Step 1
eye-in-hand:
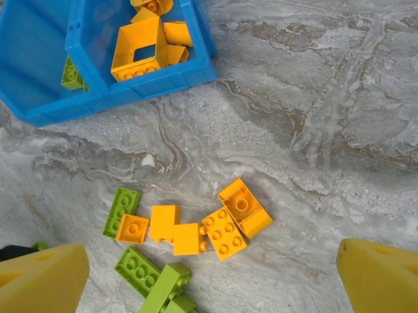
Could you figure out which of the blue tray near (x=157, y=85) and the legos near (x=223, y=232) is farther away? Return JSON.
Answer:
{"result": "blue tray"}
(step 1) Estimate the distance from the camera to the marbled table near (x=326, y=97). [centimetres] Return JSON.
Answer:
{"result_cm": 29.8}
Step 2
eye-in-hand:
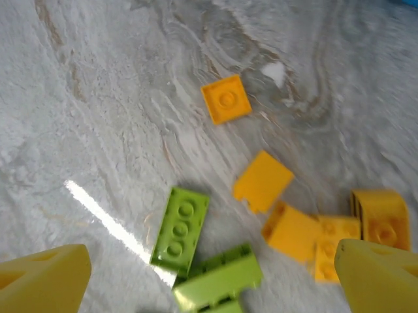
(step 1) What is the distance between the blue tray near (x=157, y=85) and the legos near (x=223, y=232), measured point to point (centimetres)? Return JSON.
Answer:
{"result_cm": 20.2}
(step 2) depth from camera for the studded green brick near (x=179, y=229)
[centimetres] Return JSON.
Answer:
{"result_cm": 20.1}
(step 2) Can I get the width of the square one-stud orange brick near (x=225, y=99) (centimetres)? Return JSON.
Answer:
{"result_cm": 3.2}
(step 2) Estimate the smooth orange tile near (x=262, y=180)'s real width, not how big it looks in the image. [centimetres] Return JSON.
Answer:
{"result_cm": 3.3}
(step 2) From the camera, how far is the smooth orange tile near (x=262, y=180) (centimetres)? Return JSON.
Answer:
{"result_cm": 19.4}
